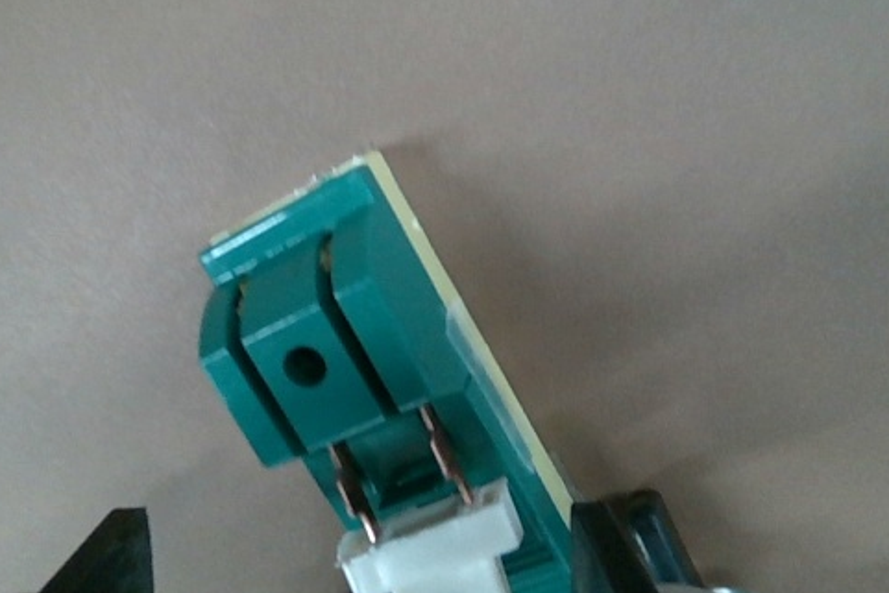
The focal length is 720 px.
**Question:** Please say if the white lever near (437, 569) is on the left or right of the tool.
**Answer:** right

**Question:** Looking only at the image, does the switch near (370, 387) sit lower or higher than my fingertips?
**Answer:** higher

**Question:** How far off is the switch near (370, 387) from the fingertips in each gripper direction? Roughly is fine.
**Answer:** right 0 cm; up 4 cm; back 2 cm

